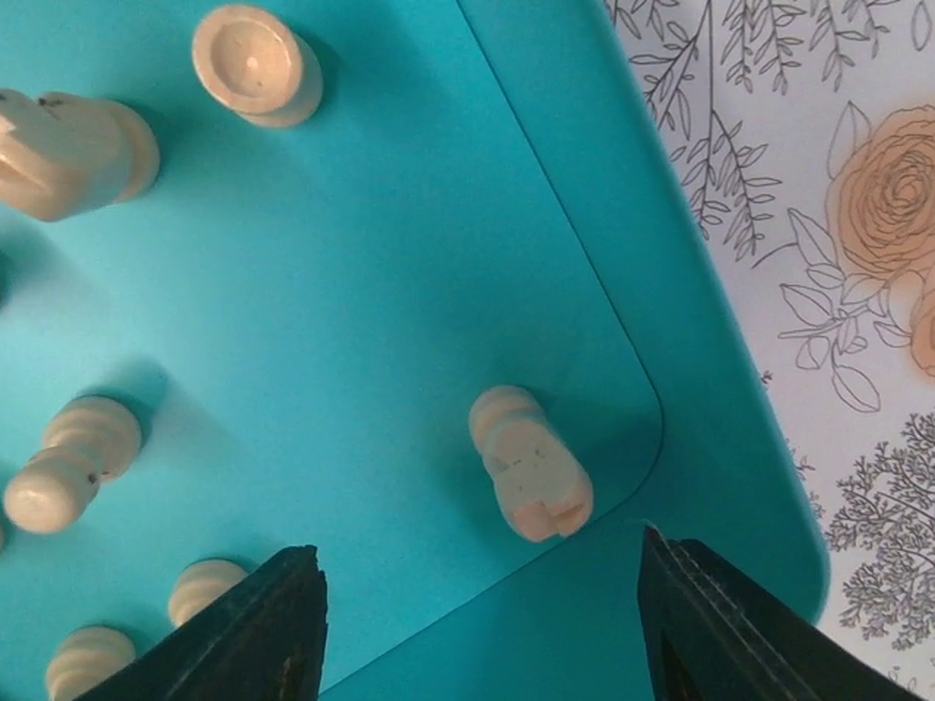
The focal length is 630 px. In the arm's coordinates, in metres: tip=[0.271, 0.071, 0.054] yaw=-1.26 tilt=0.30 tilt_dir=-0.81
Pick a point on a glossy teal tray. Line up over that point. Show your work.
Glossy teal tray: pixel (414, 251)
Going straight down, the gripper lands at: (442, 450)
Error right in the image ≈ -0.004 m
Error up in the image ≈ 0.044 m
Image right, in the arm's axes = (cos(yaw), sin(yaw)) = (cos(-1.26), sin(-1.26)) = (0.306, -0.952)
Image up, in the arm's axes = (-sin(yaw), cos(yaw)) = (0.952, 0.306)
Move = error right · image right + error up · image up = -0.004 · (0.306, -0.952) + 0.044 · (0.952, 0.306) = (0.041, 0.017) m
Goal = tip + move = (0.271, 0.071) + (0.041, 0.017) = (0.312, 0.088) m
Distance to move = √(0.041² + 0.017²) = 0.044 m
Lined up before the move (within 0.02 m)? 0.044 ≥ 0.02, so no
